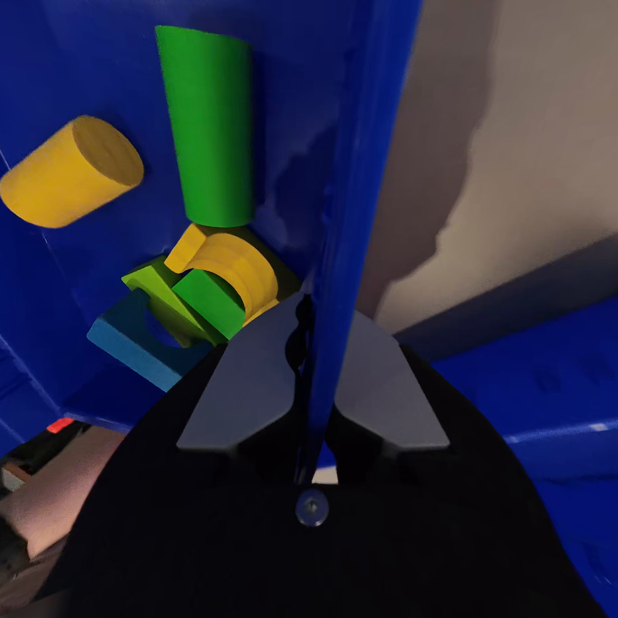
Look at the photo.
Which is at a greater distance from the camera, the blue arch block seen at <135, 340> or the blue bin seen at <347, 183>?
blue arch block

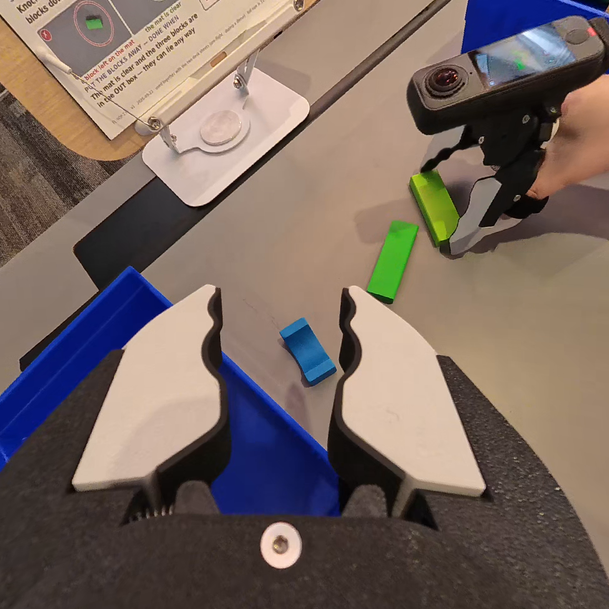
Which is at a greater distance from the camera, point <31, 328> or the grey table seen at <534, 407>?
point <31, 328>

